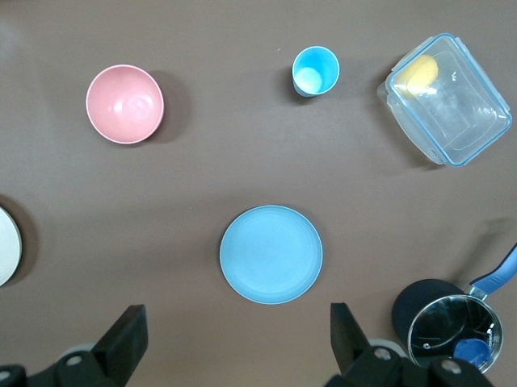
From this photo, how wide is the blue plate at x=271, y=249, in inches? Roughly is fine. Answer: 8 in
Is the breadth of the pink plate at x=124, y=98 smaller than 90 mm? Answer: Nope
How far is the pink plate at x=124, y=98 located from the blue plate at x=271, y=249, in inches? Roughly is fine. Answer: 16 in
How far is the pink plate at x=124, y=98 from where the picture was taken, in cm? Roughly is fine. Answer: 57 cm
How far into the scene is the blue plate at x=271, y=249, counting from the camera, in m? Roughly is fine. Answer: 0.62 m
